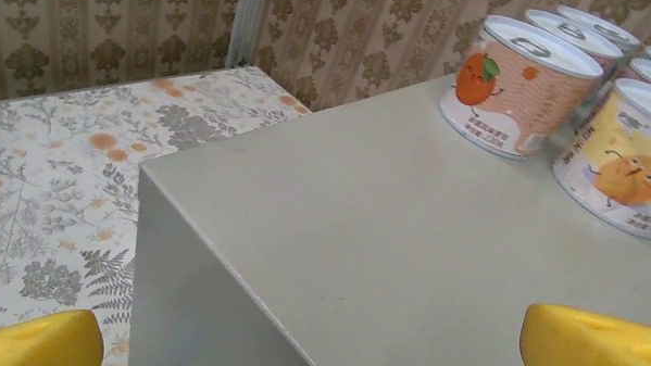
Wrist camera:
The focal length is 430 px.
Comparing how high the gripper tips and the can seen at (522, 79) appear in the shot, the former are lower.
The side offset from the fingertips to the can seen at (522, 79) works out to 12.2 centimeters right.
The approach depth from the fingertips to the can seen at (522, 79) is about 16.6 centimeters.
